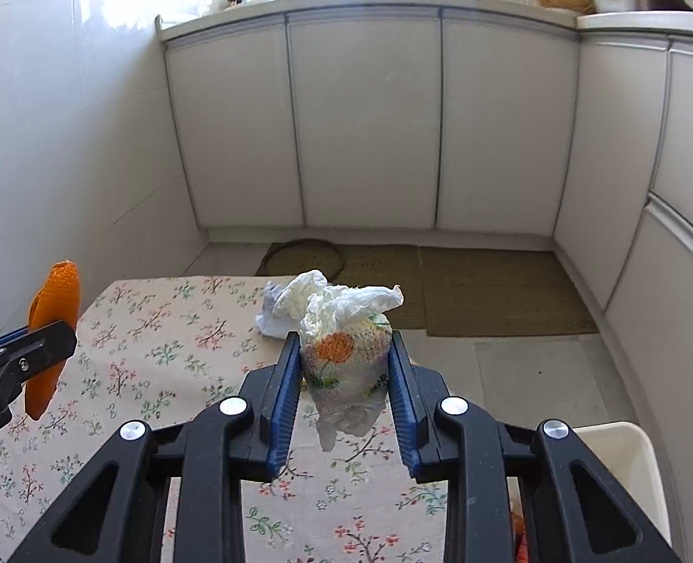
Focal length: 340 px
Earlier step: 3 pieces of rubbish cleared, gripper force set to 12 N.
**As seen in the photo, which lies farther from the camera: the spot at pixel (441, 510) or the spot at pixel (136, 330)?**
The spot at pixel (136, 330).

**Of the brown mat at (499, 292) and the point at (55, 303), is the latter farther from the camera?**
No.

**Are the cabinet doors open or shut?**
shut

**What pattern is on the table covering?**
floral sprigs

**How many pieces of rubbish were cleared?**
3 pieces

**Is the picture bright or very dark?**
fairly bright

**Which has the larger depth value, the spot at pixel (177, 159) or the spot at pixel (157, 348)?**
The spot at pixel (177, 159).

